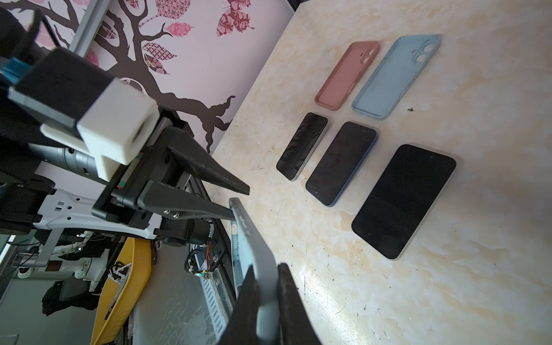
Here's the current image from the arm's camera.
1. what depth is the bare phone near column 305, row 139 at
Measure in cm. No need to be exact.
Roughly 43 centimetres.
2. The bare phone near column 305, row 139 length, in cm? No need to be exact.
Roughly 15 centimetres.
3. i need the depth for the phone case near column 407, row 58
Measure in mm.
Roughly 340 millimetres.
